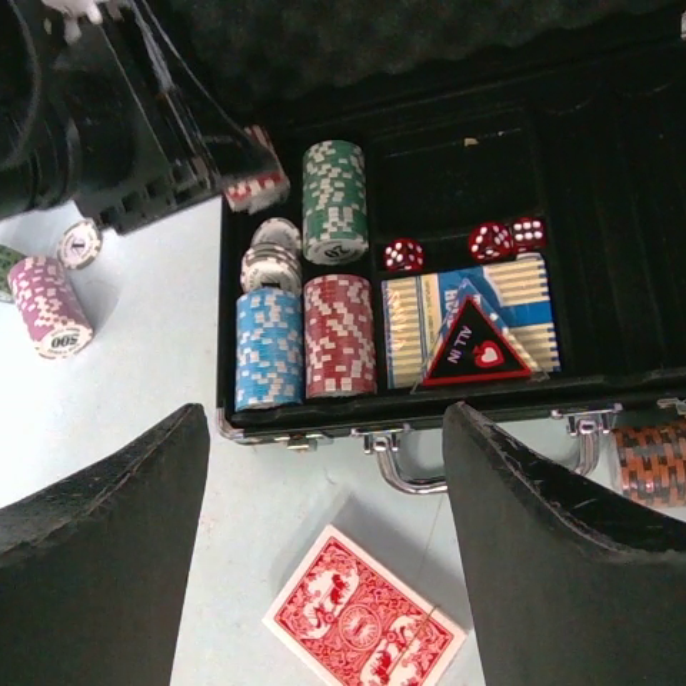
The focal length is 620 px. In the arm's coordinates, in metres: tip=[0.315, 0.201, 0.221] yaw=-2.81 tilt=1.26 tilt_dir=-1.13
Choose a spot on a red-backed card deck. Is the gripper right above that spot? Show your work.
Red-backed card deck: at (352, 620)
Where the gripper would land: (452, 503)
Error right in the image ≈ -0.053 m
Error up in the image ≈ -0.060 m
Image right, in the arm's axes = (cos(yaw), sin(yaw)) = (cos(-2.81), sin(-2.81)) = (-0.946, -0.326)
Image up, in the arm's axes = (-sin(yaw), cos(yaw)) = (0.326, -0.946)
Move = error right × image right + error up × image up = -0.053 × (-0.946, -0.326) + (-0.060) × (0.326, -0.946) = (0.031, 0.074) m
New position = tip + move = (0.315, 0.201) + (0.031, 0.074) = (0.346, 0.275) m
Length of the move = √(0.031² + 0.074²) = 0.080 m
Lined up (within 0.02 m)? 0.080 ≥ 0.02, so no
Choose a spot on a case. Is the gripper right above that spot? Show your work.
Case: at (523, 107)
Where the gripper would land: (452, 503)
Error right in the image ≈ 0.065 m
Error up in the image ≈ 0.226 m
Image right, in the arm's axes = (cos(yaw), sin(yaw)) = (cos(-2.81), sin(-2.81)) = (-0.946, -0.326)
Image up, in the arm's axes = (-sin(yaw), cos(yaw)) = (0.326, -0.946)
Move = error right × image right + error up × image up = 0.065 × (-0.946, -0.326) + 0.226 × (0.326, -0.946) = (0.012, -0.235) m
New position = tip + move = (0.315, 0.201) + (0.012, -0.235) = (0.327, -0.034) m
Length of the move = √(0.012² + (-0.235)²) = 0.235 m
Lined up (within 0.02 m)? 0.235 ≥ 0.02, so no
